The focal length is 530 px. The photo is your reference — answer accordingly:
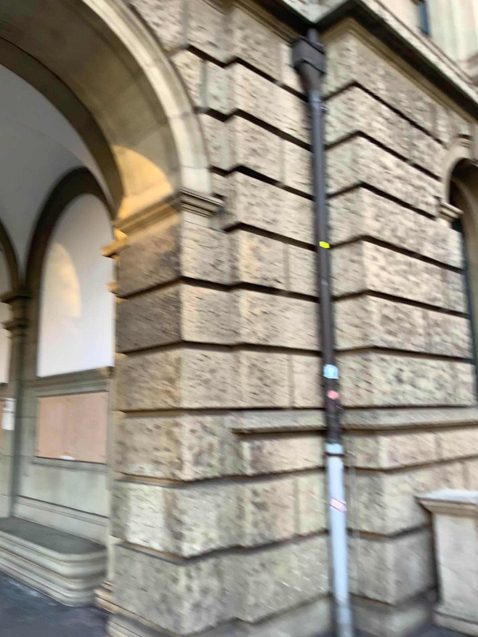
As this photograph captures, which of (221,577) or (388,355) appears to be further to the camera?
(388,355)

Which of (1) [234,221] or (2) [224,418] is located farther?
(1) [234,221]

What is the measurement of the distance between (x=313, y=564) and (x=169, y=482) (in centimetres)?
148

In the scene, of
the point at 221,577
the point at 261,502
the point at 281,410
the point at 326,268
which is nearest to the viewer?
the point at 221,577

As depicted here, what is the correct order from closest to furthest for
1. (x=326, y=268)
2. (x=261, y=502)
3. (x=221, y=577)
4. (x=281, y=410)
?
(x=221, y=577), (x=261, y=502), (x=281, y=410), (x=326, y=268)

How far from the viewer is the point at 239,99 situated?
4719 millimetres

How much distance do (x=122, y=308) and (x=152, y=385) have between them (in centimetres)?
82

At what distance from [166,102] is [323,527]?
380cm

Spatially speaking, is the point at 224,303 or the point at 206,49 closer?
the point at 224,303

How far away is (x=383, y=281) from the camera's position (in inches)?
187

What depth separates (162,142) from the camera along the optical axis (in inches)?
173

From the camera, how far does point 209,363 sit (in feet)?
13.4

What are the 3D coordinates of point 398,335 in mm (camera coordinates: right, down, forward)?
(1435, 217, 4711)

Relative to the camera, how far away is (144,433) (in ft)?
13.6

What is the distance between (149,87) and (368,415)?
328 cm

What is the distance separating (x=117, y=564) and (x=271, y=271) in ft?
8.94

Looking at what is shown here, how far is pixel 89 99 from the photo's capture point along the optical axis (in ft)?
15.6

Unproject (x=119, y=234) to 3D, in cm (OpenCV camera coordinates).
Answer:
(-108, -71, 482)

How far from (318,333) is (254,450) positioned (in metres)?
1.24

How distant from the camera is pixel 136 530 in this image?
4.08 metres

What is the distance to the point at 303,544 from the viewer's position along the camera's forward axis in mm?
4301

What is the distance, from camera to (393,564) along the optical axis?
13.9 feet

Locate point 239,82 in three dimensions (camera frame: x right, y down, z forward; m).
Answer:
(0.01, -2.08, 4.76)
